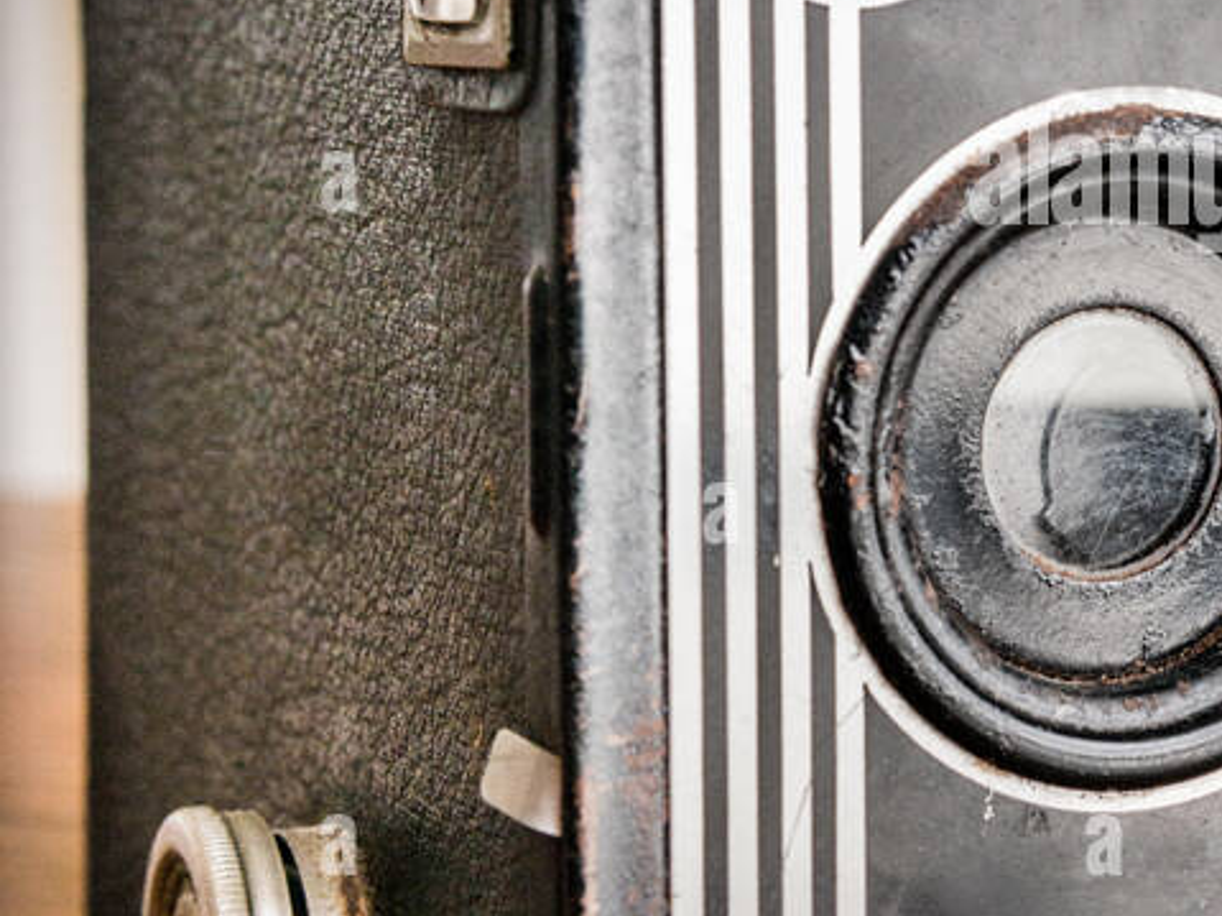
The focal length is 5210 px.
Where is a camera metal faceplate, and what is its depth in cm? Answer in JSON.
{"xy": [940, 873], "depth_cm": 33.5}
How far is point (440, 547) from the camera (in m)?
0.341
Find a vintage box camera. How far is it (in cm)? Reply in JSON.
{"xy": [876, 414], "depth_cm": 33.0}
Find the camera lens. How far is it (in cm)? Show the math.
Location: (1121, 442)
Endpoints: (1057, 776), (1192, 103)
Apparent size = √((1192 − 1057)² + (776 − 103)²) = 686 px
Real size ≈ 4.5 cm
Depth = focal length × real size ÷ apparent size = 5210 × 4.5 ÷ 686 = 34.2 cm
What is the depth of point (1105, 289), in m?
0.340
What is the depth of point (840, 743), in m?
0.330
